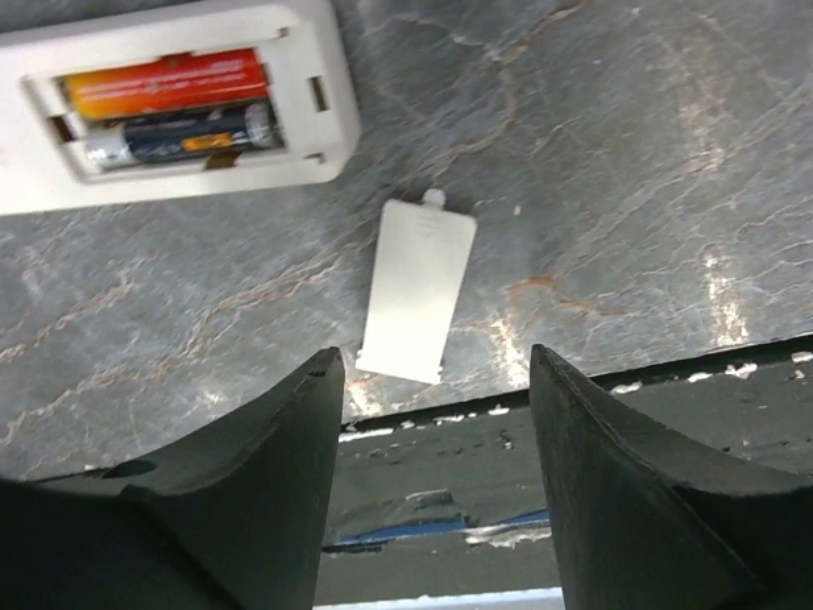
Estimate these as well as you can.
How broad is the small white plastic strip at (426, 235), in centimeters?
~2.4 cm.
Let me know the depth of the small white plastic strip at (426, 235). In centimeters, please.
~14.7 cm.
